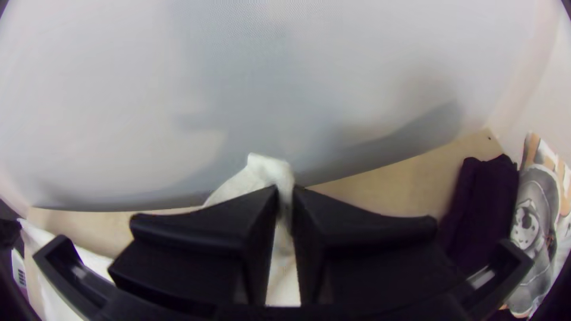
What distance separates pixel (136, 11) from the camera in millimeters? 91
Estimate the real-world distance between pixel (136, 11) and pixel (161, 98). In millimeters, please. 79
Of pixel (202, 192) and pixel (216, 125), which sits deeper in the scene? pixel (202, 192)
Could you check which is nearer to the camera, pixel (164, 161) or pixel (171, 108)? pixel (171, 108)
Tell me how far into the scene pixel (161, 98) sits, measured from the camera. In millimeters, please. 150
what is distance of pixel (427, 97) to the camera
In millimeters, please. 238
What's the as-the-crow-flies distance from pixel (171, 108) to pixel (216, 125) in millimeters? 48
